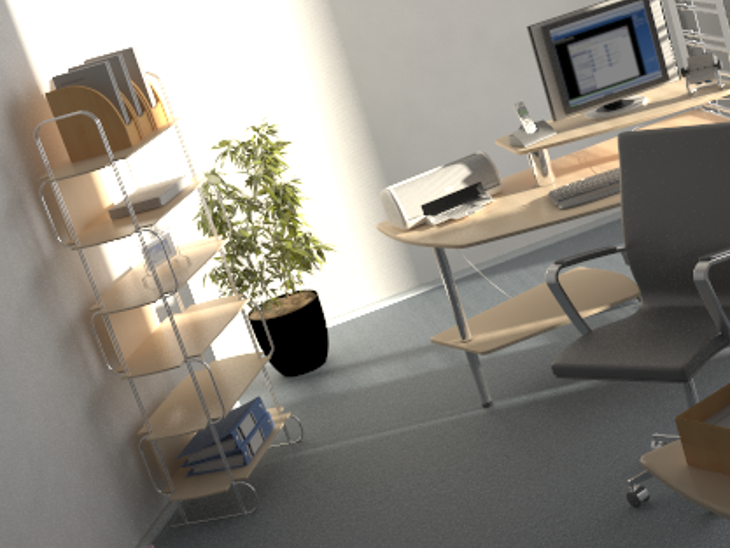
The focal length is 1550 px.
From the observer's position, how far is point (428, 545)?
4990mm

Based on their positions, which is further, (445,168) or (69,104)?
(445,168)

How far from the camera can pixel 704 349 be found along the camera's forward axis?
439cm

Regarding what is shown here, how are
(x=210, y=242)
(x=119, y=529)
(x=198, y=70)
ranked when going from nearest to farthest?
(x=119, y=529) < (x=210, y=242) < (x=198, y=70)

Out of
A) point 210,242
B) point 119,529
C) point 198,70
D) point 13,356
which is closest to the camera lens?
point 13,356

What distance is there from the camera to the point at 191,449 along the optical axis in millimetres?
5854

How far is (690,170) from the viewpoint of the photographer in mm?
4721

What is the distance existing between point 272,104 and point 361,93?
0.42m

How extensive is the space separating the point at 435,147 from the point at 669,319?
2.85 meters

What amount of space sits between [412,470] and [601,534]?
1063mm

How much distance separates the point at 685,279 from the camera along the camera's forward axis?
482 cm

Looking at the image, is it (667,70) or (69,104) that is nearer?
(69,104)

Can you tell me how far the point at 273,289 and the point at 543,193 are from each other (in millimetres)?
1513

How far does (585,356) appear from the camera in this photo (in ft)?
15.1

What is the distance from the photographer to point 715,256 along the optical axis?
4.35 meters

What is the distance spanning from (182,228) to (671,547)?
3455 millimetres

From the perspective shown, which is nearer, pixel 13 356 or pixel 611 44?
pixel 13 356

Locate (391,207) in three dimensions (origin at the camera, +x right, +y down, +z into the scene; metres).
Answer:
(0.10, -0.25, 5.86)

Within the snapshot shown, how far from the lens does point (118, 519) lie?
5587 mm

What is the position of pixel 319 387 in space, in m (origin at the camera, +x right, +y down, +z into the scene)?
(-0.19, 0.49, 6.73)

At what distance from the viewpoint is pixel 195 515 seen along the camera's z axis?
5.83 metres

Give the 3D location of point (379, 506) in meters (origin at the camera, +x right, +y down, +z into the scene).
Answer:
(0.05, 0.81, 5.39)

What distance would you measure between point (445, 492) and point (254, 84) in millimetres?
2613
